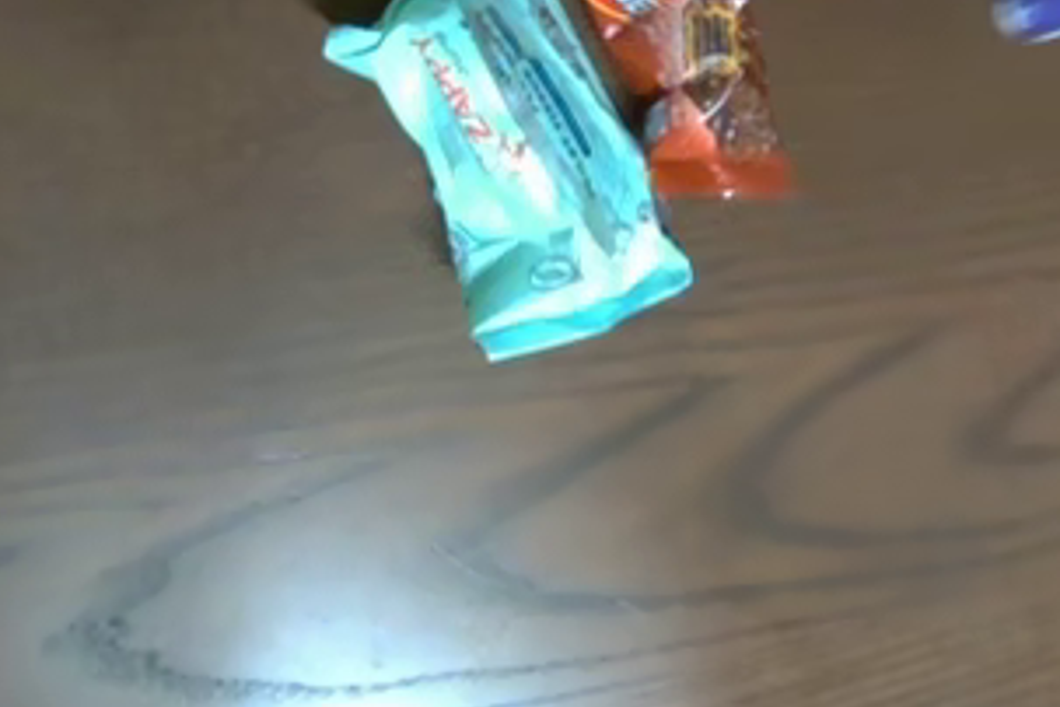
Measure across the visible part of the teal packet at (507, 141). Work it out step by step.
Real size ≈ 5.5 cm
Edges: (436, 180), (602, 92)
Apparent size = sqrt((602 - 436)^2 + (180 - 92)^2) = 188 px
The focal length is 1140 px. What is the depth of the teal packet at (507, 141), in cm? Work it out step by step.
Distance from the camera = focal length * real size / apparent size = 1140 * 5.5 / 188 = 33.4 cm
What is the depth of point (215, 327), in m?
0.34
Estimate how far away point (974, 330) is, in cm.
40.4
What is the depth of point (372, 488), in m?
0.35
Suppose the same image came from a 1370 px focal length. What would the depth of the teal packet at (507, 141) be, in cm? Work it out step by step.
Distance from the camera = focal length * real size / apparent size = 1370 * 5.5 / 188 = 40.1 cm
